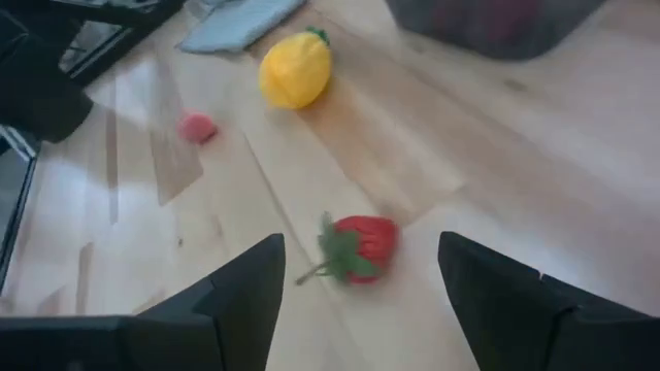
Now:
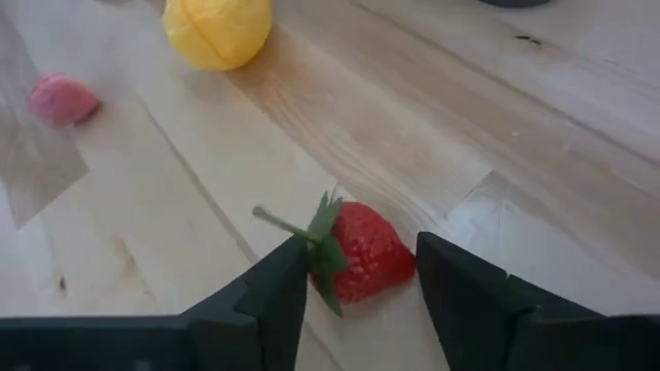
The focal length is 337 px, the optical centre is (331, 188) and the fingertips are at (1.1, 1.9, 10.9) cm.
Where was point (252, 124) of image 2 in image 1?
[308, 145]
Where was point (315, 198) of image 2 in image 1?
[341, 198]
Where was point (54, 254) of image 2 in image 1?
[177, 224]
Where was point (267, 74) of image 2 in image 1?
[324, 112]
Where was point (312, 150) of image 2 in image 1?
[344, 165]
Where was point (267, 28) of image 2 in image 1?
[324, 81]
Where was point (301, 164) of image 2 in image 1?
[335, 174]
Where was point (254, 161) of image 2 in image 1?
[305, 170]
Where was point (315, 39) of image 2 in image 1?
[362, 87]
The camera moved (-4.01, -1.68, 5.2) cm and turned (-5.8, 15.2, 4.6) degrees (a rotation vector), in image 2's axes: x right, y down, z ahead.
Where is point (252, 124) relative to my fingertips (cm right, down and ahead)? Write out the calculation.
Match in image 1: (308, 145)
Lens distortion: small
With the camera's turn undone = (308, 145) rotated by (5.8, -15.2, -4.6) degrees = (208, 112)
Shift in x = 208 - 252 = -44 px
Pixels from centre = 208 - 331 = -123 px
Depth = (focal length × move right - pixels from centre × move ahead) / shift = (337 × (-4.01) - (-123) × 5.2) / (-44) = (-1351.37 - (-639.6)) / (-44) = -711.77 / (-44) = 16.2 cm
Right of the camera = (x - centre x) × depth / focal length = (252 - 331) × 16.2 / 337 = -3.8 cm
Down from the camera = (y - centre y) × depth / focal length = (124 - 188) × 16.2 / 337 = -3.1 cm
Offset = (right, down, depth) - fingertips = (-3.8, -3.1, 16.2) - (1.1, 1.9, 10.9) = (-4.9, -5.0, 5.3) cm
If I closed now, would that point be between the fingertips? no
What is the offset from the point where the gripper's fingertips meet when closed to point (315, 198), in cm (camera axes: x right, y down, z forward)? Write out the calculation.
Match in image 1: (341, 198)
Lens distortion: small
With the camera's turn undone = (341, 198) rotated by (5.8, -15.2, -4.6) degrees = (249, 166)
Shift in x = 249 - 315 = -66 px
Pixels from centre = 249 - 331 = -82 px
Depth = (focal length × move right - pixels from centre × move ahead) / shift = (337 × (-4.01) - (-82) × 5.2) / (-66) = (-1351.37 - (-426.4)) / (-66) = -924.97 / (-66) = 14.0 cm
Right of the camera = (x - centre x) × depth / focal length = (315 - 331) × 14.0 / 337 = -0.7 cm
Down from the camera = (y - centre y) × depth / focal length = (198 - 188) × 14.0 / 337 = 0.4 cm
Offset = (right, down, depth) - fingertips = (-0.7, 0.4, 14.0) - (1.1, 1.9, 10.9) = (-1.8, -1.5, 3.1) cm
If I closed now, would that point be between the fingertips? no
